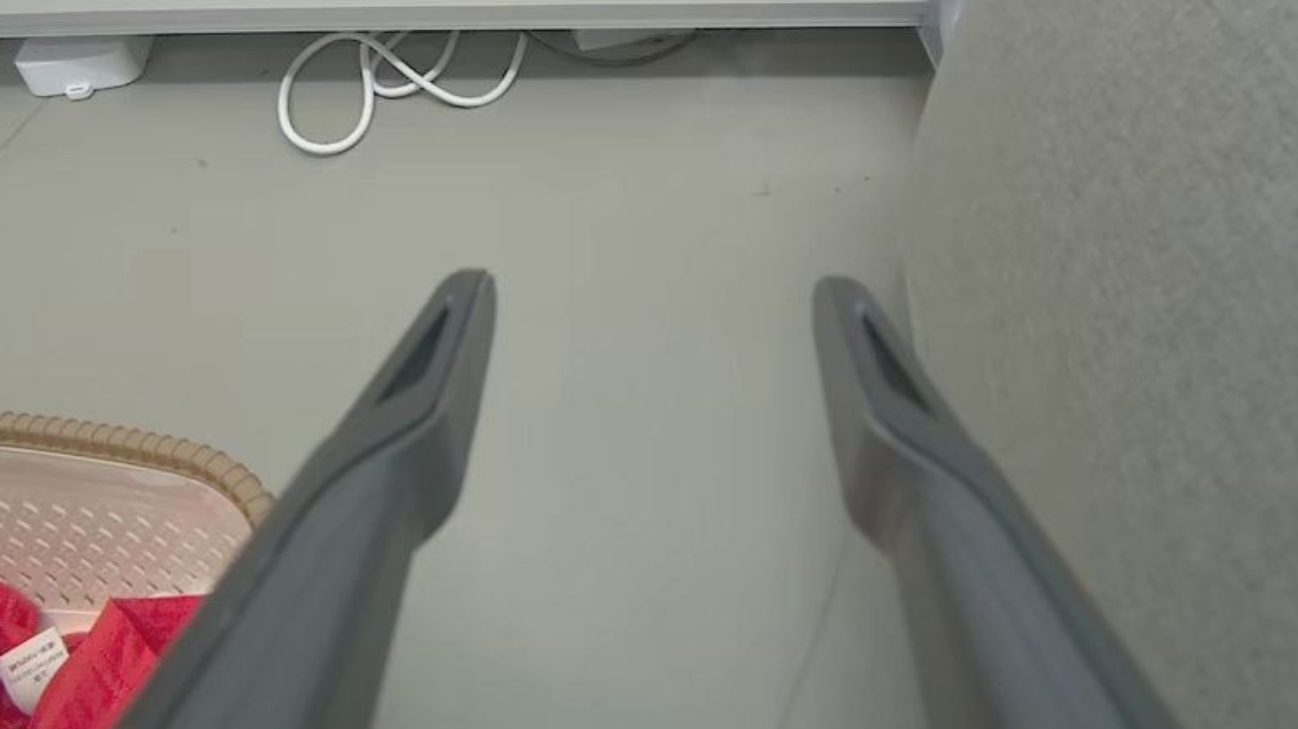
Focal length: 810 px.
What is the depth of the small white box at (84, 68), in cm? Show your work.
True span ≈ 10.1 cm
Edge pixels: (17, 70), (144, 67)
Span in the image = √((144 - 17)² + (70 - 67)²) = 127 px
Distance = focal length · true span / span in the image = 810 · 10.1 / 127 = 64.4 cm
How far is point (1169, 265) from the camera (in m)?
0.170
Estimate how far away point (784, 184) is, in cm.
59.6
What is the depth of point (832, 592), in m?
0.400
